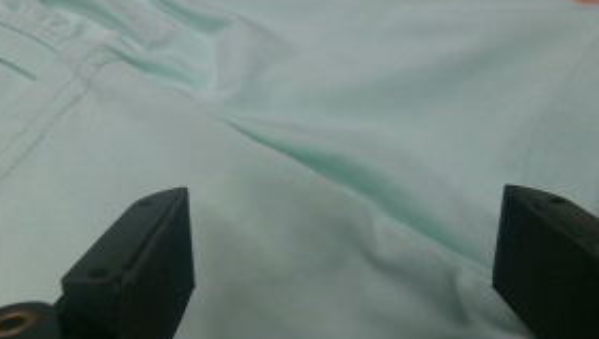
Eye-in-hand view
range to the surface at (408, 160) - 116 mm
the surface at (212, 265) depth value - 100 mm
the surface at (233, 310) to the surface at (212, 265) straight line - 11 mm
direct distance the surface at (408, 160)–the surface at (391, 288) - 36 mm
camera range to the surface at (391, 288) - 94 mm
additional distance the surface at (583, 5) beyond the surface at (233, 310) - 70 mm
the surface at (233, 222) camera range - 105 mm
